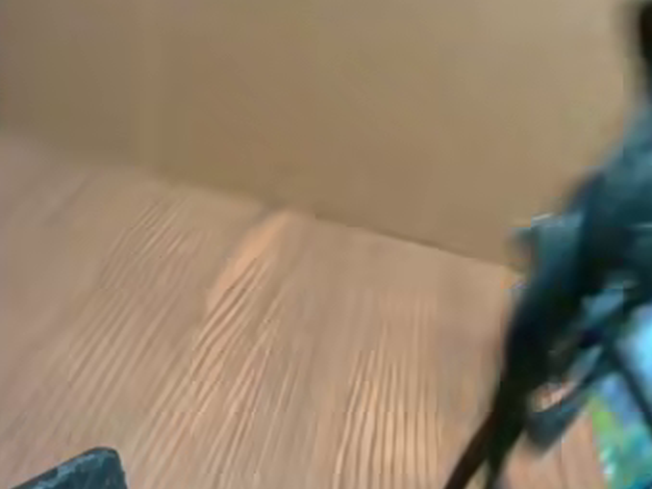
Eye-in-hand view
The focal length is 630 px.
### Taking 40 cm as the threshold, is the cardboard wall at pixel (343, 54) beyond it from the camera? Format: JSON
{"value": true}

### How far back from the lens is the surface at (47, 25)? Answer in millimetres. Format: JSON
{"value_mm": 811}

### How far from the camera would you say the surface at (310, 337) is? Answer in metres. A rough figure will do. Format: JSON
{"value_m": 0.67}

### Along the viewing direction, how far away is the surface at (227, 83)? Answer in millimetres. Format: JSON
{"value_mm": 801}

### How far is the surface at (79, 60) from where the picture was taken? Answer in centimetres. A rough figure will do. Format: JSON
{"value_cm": 82}

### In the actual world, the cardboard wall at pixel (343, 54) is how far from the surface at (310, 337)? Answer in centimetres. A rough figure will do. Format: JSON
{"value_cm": 34}

